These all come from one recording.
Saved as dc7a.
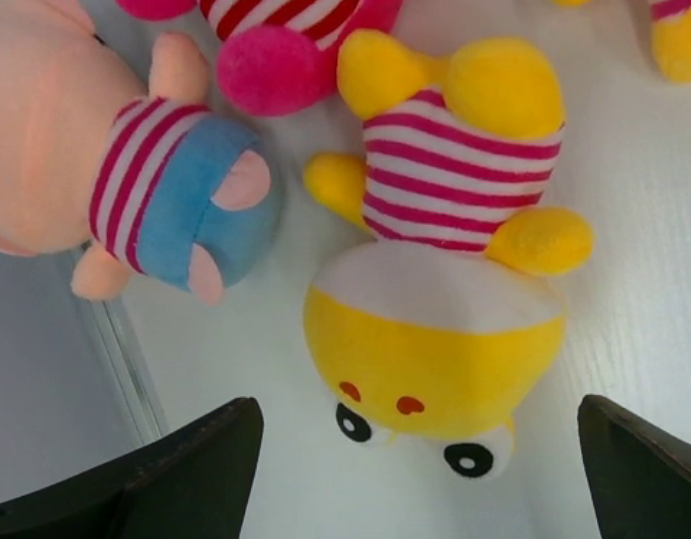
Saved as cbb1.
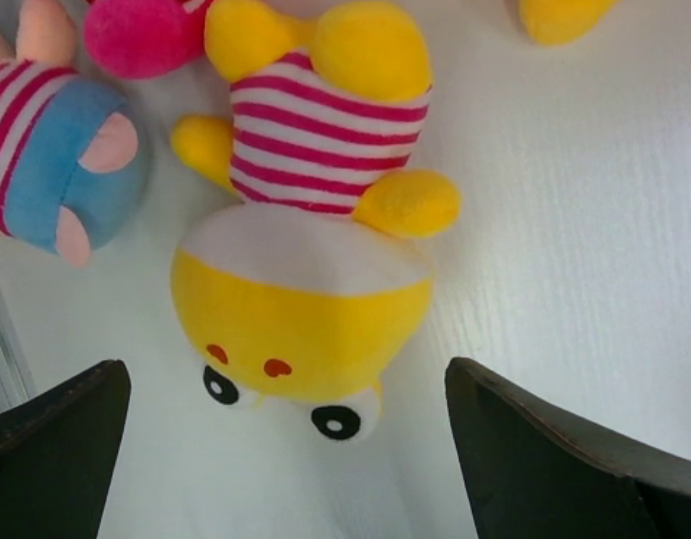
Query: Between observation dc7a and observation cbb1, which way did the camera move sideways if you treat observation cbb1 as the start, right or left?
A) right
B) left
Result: B
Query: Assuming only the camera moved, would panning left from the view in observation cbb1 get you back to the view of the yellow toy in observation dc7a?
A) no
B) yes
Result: B
